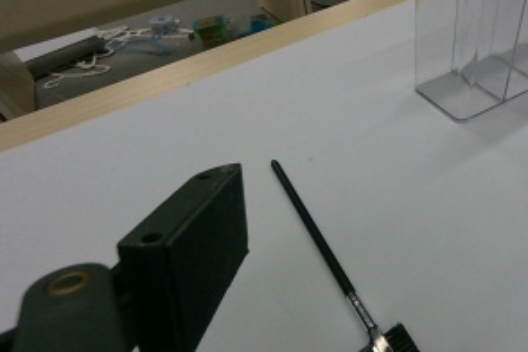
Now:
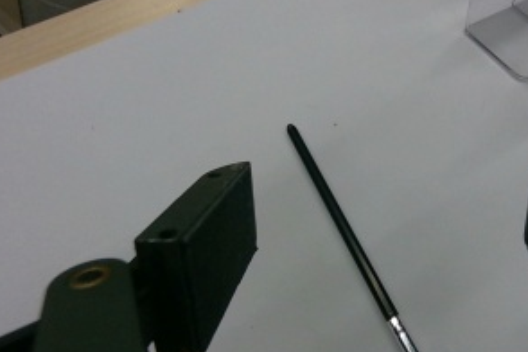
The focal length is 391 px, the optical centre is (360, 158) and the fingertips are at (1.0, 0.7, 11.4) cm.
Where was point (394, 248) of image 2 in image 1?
[355, 244]
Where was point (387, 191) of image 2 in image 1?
[351, 204]
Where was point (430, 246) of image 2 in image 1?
[385, 242]
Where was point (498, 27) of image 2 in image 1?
[440, 86]
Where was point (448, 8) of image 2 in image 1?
[401, 74]
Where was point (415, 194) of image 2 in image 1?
[374, 206]
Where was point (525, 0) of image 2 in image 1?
[459, 66]
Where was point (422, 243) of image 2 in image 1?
[379, 239]
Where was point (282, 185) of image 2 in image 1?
[267, 205]
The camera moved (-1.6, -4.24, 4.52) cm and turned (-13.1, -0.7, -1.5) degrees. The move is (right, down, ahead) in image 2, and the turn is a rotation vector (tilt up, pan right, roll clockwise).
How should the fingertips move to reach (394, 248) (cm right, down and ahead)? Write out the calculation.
Match in image 1: (355, 244)
Lens distortion: small
Corrected for the turn = (355, 244) rotated by (13.1, 0.7, 1.5) degrees = (359, 153)
Parallax in y = 153 - 248 = -95 px
Pixels from centre = 153 - 158 = -5 px
Depth = (focal length * move down - pixels from centre * move ahead) / parallax = (391 * (-4.24) - (-5) * 4.52) / (-95) = (-1657.84 - (-22.6)) / (-95) = -1635.24 / (-95) = 17.2 cm
Right of the camera = (x - centre x) * depth / focal length = (394 - 360) * 17.2 / 391 = 1.5 cm
Down from the camera = (y - centre y) * depth / focal length = (248 - 158) * 17.2 / 391 = 4.0 cm
Offset = (right, down, depth) - fingertips = (1.5, 4.0, 17.2) - (1.0, 0.7, 11.4) = (0.5, 3.3, 5.8) cm
Would closing now pinch that exact spot? no
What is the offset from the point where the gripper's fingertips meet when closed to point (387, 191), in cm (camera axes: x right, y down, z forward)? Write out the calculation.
Match in image 1: (351, 204)
Lens distortion: small
Corrected for the turn = (351, 204) rotated by (13.1, 0.7, 1.5) degrees = (356, 114)
Parallax in y = 114 - 191 = -77 px
Pixels from centre = 114 - 158 = -44 px
Depth = (focal length * move down - pixels from centre * move ahead) / parallax = (391 * (-4.24) - (-44) * 4.52) / (-77) = (-1657.84 - (-198.88)) / (-77) = -1458.96 / (-77) = 18.9 cm
Right of the camera = (x - centre x) * depth / focal length = (387 - 360) * 18.9 / 391 = 1.3 cm
Down from the camera = (y - centre y) * depth / focal length = (191 - 158) * 18.9 / 391 = 1.6 cm
Offset = (right, down, depth) - fingertips = (1.3, 1.6, 18.9) - (1.0, 0.7, 11.4) = (0.3, 0.9, 7.5) cm
Would closing now pinch that exact spot? no
